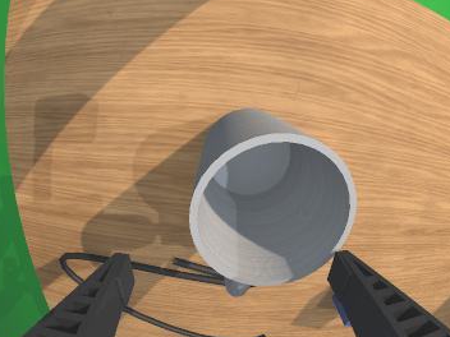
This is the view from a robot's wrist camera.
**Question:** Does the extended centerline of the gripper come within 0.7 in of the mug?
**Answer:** No.

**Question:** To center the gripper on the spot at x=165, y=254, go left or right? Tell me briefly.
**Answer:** Should be left.

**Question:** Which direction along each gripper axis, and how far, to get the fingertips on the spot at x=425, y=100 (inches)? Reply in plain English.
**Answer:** Roughly 6.9 in to the right, 3.0 in up and 3.9 in forward.

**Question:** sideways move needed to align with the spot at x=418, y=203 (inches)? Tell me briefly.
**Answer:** 7.6 in to the right, approximately.

